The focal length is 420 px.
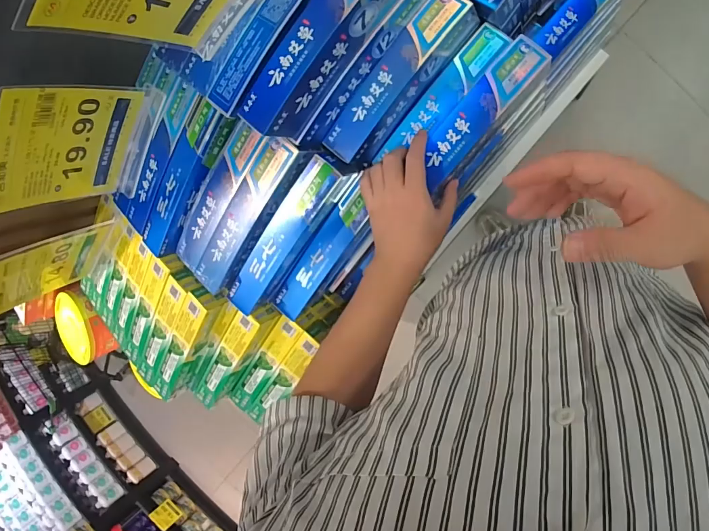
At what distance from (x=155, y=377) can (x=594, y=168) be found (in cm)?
63.7

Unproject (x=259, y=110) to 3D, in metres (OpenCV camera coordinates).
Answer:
(-0.091, -0.143, 0.359)

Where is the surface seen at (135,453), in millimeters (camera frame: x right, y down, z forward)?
(-1533, 1221, 2318)

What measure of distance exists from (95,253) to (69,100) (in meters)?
0.29

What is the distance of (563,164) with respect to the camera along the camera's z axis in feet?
0.72

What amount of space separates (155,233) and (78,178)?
13.1 cm

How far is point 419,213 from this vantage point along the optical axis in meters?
0.42

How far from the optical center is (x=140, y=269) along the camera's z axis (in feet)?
1.76

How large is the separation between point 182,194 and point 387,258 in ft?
0.87

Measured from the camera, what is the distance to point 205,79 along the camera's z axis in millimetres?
381

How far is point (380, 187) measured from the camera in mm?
436

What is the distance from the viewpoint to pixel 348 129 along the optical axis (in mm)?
436

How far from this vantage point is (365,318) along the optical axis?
43.0 centimetres

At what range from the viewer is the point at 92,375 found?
92.31 inches

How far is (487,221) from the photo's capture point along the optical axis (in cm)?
119.5

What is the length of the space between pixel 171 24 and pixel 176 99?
126 mm

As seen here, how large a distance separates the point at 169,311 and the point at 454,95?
1.502 ft

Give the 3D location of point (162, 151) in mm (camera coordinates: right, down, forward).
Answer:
(-241, -141, 462)
